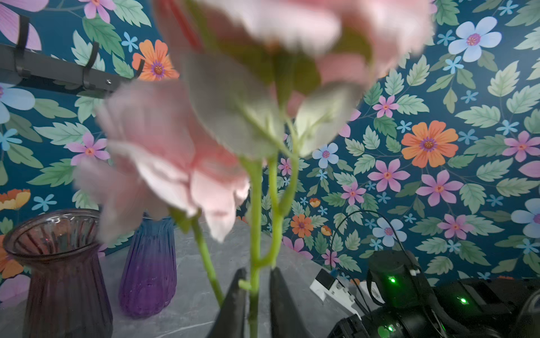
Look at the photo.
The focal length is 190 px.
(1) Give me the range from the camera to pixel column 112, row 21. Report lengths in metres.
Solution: Roughly 0.365 metres.
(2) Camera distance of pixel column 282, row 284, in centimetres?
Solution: Approximately 8.0 centimetres.
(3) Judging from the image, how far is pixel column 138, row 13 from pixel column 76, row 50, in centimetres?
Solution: roughly 14.2 centimetres
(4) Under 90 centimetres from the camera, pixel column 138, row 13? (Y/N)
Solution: Y
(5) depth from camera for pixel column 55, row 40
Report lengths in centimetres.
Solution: It's 31.4 centimetres away.
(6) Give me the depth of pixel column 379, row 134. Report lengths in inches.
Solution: It's roughly 22.6 inches from the lens.
